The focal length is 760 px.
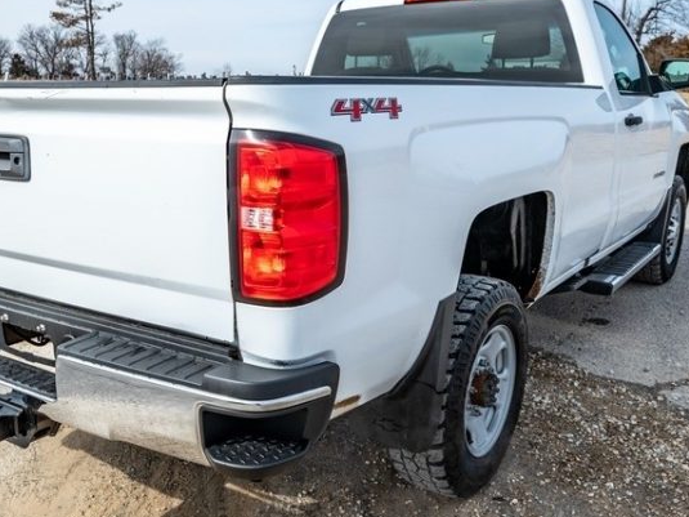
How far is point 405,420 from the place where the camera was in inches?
108

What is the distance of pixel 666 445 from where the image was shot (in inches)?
141

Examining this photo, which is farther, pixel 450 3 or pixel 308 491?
pixel 450 3

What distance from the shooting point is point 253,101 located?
198 centimetres

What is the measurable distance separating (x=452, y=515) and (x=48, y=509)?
1.60 meters

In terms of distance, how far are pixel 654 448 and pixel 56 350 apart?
270 cm

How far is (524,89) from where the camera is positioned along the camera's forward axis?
10.6 feet

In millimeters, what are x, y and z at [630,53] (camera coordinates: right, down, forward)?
(1901, -1369, 5240)

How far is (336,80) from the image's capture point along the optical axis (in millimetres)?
2142

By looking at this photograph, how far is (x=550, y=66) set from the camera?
446cm

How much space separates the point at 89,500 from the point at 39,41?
42.7 ft

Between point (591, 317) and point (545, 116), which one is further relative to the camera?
point (591, 317)

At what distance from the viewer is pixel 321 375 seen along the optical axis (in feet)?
6.91

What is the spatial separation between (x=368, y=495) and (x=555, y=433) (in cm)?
105

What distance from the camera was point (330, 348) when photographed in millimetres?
2173

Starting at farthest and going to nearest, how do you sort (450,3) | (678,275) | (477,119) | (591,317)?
1. (678,275)
2. (591,317)
3. (450,3)
4. (477,119)

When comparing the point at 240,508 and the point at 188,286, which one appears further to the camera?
the point at 240,508

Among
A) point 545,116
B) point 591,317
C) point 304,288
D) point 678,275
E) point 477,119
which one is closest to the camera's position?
point 304,288

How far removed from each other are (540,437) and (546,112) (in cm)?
148

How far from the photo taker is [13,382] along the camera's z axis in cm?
245

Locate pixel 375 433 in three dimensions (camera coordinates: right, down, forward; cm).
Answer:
(11, 65, 282)

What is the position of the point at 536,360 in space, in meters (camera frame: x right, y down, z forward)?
(1.12, 0.60, 4.52)

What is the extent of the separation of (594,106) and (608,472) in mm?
1848
